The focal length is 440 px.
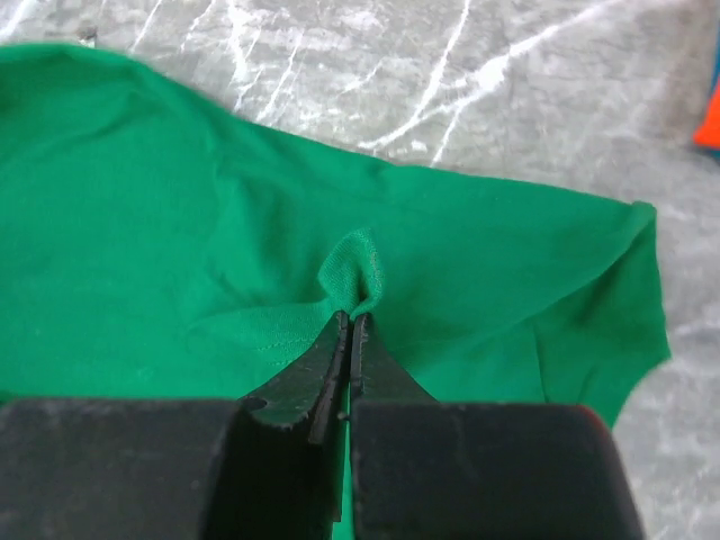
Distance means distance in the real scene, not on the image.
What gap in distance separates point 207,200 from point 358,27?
130mm

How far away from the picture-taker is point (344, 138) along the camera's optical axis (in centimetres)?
25.0

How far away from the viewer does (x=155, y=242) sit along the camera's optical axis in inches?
10.41

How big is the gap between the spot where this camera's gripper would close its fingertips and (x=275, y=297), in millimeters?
118

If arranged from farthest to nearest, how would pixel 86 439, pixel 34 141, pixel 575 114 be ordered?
pixel 34 141, pixel 575 114, pixel 86 439

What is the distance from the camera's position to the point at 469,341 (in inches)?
9.71

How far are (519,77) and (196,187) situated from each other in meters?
0.192

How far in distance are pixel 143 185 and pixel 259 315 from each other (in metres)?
0.104

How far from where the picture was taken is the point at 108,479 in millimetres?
30

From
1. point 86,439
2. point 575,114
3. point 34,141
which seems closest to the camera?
point 86,439

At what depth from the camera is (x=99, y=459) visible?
0.102 feet

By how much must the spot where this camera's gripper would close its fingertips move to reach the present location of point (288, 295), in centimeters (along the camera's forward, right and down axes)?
(10.7, -4.1, -0.3)

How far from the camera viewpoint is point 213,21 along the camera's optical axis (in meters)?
0.248

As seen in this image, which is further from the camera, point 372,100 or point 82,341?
point 82,341

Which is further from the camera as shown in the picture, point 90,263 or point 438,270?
point 90,263

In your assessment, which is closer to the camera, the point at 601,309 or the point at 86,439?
the point at 86,439

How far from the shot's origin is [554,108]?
239mm

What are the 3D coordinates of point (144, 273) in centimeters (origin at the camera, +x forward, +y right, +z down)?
(26.8, -13.7, 0.4)

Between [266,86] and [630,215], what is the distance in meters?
0.213

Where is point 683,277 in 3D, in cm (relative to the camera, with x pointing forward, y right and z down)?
(24.4, 17.5, 0.5)

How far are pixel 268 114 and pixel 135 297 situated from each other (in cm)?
13.8

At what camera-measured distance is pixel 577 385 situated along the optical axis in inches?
9.99

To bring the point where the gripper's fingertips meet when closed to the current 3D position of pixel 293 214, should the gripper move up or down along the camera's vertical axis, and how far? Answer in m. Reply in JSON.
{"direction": "up", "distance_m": 0.049}

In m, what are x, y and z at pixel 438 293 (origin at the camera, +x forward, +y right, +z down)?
(0.243, 0.038, 0.014)

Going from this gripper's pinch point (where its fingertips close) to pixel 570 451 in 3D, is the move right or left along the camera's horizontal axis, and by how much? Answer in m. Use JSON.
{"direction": "right", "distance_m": 0.020}

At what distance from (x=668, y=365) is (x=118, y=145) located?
344 millimetres

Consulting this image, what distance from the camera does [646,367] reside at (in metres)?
0.248
